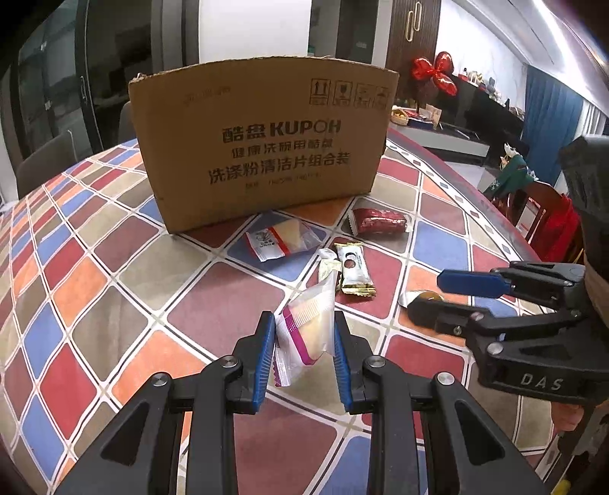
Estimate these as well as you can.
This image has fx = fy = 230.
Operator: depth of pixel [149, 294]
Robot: Approx. 16.1 centimeters.
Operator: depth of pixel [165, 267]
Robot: Approx. 18.0 centimeters.
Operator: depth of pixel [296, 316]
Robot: Approx. 11.3 centimeters.
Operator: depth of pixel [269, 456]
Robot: Approx. 9.6 centimeters.
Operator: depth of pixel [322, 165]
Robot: Approx. 21.0 centimeters.
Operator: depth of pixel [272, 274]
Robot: Approx. 18.3 centimeters.
